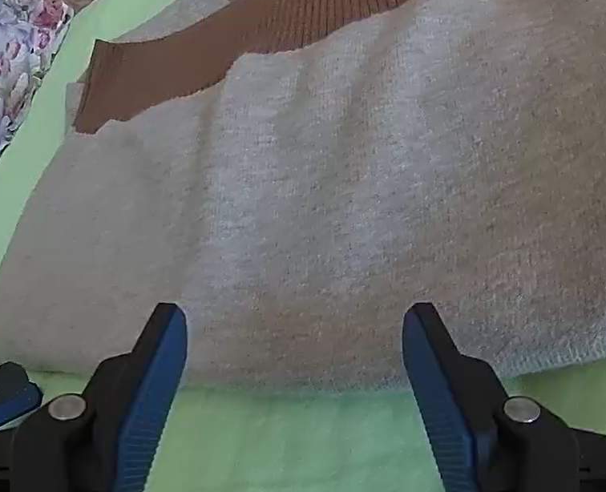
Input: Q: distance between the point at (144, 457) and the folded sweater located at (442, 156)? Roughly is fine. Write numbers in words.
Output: One hundred thirty-eight millimetres.
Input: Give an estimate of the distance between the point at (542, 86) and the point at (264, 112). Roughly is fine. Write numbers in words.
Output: One hundred twenty-six millimetres.
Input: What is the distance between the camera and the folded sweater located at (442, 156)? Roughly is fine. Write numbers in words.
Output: One hundred seventy millimetres.
